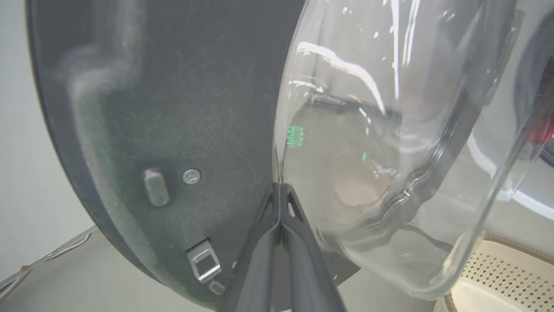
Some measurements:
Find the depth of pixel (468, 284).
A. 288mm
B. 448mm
B. 448mm
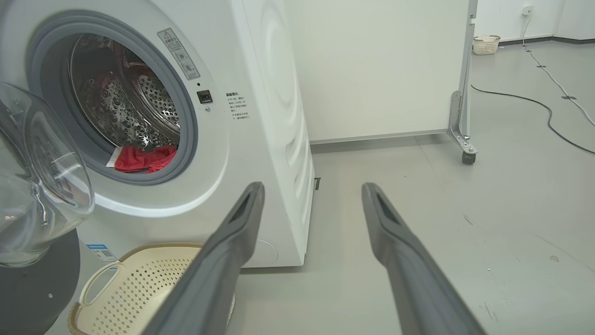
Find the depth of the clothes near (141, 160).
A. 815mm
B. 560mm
B. 560mm
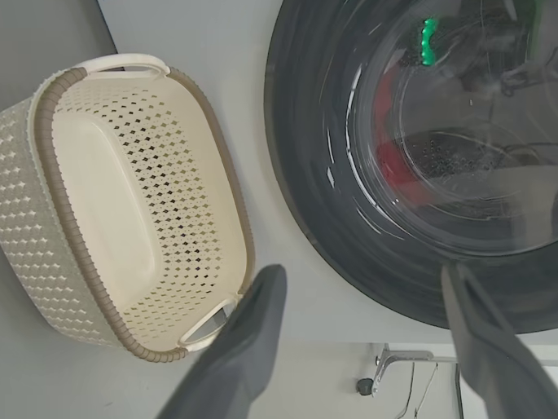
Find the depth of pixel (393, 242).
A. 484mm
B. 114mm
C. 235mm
A. 484mm
